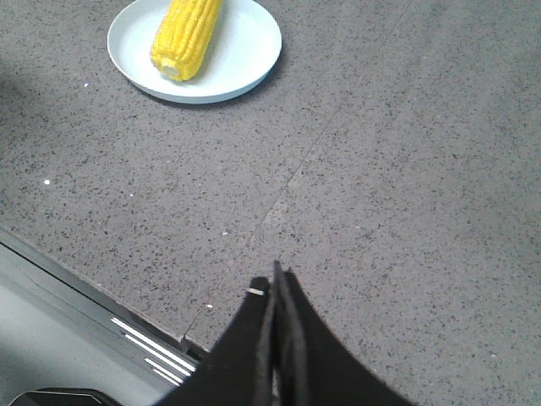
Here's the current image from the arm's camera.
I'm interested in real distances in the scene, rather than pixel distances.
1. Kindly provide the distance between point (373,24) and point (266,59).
15.9 centimeters.
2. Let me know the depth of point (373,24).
51.7 centimeters.
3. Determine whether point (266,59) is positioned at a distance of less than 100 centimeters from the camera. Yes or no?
Yes.
